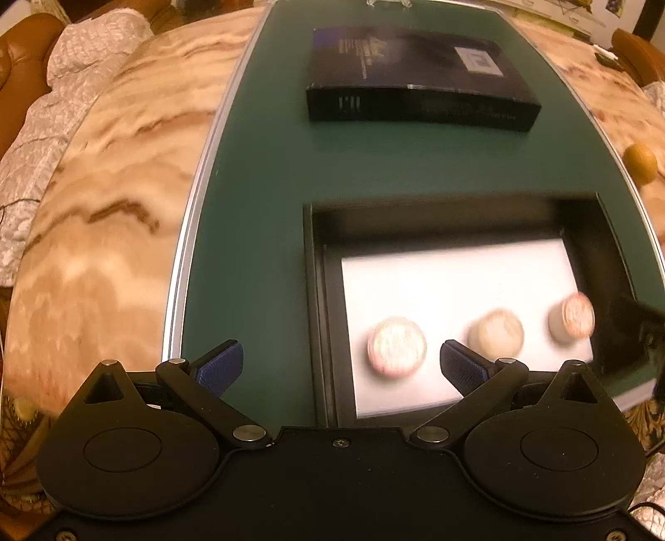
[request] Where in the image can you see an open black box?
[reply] (316, 291)
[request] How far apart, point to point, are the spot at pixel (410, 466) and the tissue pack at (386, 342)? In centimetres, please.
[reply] This photo doesn't show any tissue pack.
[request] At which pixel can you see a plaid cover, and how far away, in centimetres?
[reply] This photo doesn't show any plaid cover.
